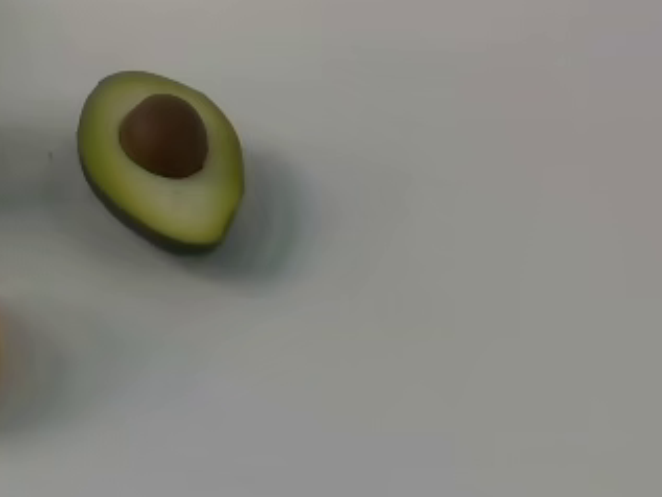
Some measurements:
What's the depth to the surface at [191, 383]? 35.6 centimeters
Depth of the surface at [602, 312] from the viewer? 37.4 centimeters
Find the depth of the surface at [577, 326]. 37.0 centimeters
